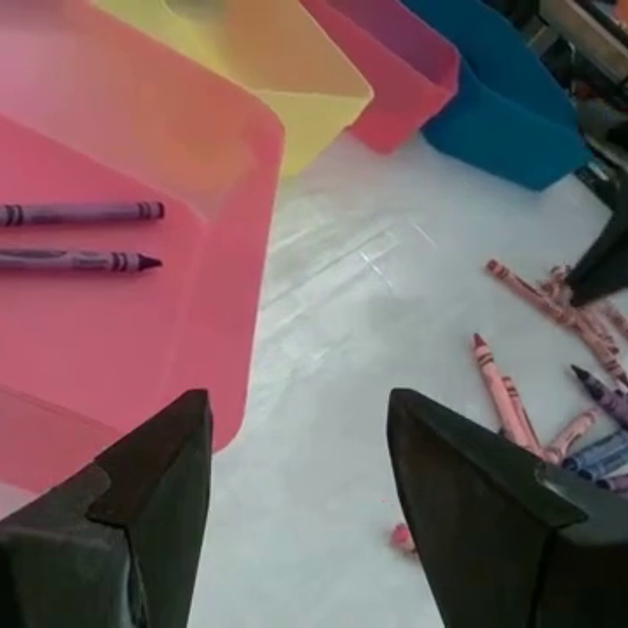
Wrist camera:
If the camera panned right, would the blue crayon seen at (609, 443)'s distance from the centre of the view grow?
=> No
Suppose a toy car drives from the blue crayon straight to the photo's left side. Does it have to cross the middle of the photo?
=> Yes
